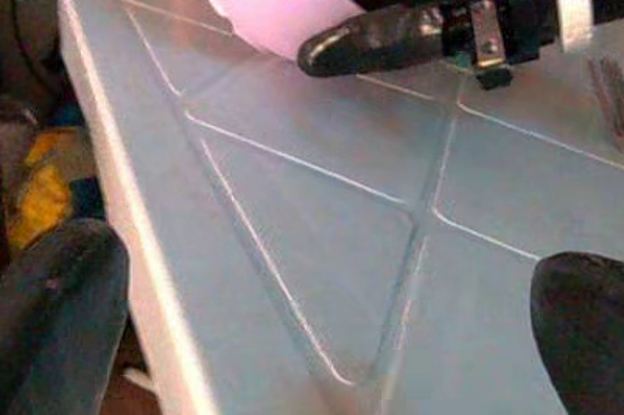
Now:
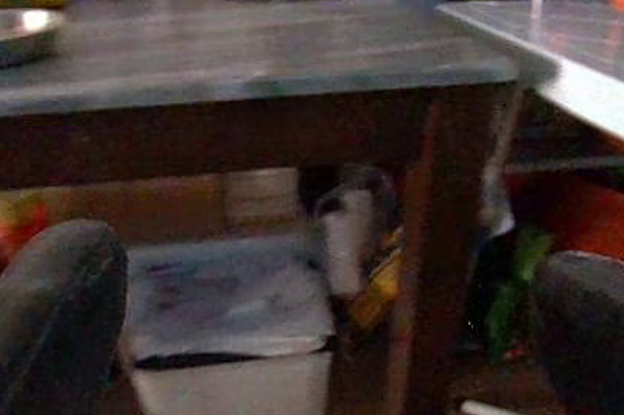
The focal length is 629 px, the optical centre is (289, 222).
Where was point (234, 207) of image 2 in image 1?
out of view
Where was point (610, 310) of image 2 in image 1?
on the gripper
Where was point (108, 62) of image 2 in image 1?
out of view
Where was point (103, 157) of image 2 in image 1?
out of view
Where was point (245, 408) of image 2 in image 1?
out of view
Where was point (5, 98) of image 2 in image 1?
out of view
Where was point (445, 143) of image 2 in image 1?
out of view
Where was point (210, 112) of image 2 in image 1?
out of view
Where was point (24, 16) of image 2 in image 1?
out of view
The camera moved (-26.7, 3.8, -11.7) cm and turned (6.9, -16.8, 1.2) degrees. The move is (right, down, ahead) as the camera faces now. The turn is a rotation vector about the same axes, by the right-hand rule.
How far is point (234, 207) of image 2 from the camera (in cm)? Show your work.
Same point in image 1: out of view, so can't triangulate
Depth by eye ~ 112.7 cm
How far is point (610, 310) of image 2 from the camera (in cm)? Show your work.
Same point in image 1: it moves with the camera, so can't triangulate
Depth by eye ~ 8.2 cm
